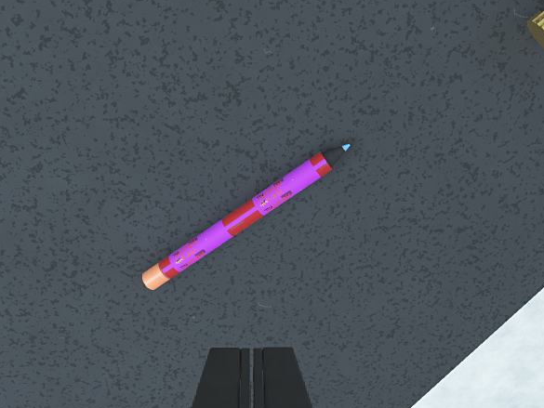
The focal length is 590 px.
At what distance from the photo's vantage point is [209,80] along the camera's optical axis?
29.9 cm

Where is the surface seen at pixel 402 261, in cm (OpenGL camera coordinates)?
(8.2, -3.6, -37.4)

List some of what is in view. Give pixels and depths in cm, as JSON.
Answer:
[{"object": "marker", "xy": [243, 217], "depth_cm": 32.8}]

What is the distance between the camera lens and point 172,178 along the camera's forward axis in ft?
1.060

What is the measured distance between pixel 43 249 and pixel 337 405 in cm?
23.7

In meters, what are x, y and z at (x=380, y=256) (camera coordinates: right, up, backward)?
(0.068, -0.033, -0.369)

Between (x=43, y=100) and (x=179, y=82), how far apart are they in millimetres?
70

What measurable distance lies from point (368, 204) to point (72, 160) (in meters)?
0.170

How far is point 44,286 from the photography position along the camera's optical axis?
34.6 cm

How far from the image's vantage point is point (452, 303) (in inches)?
15.61

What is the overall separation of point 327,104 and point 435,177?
0.268 ft

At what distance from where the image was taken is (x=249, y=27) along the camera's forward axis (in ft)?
0.948

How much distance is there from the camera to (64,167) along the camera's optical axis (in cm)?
31.1

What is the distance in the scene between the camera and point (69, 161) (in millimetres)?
310

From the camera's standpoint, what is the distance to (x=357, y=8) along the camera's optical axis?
0.292 metres
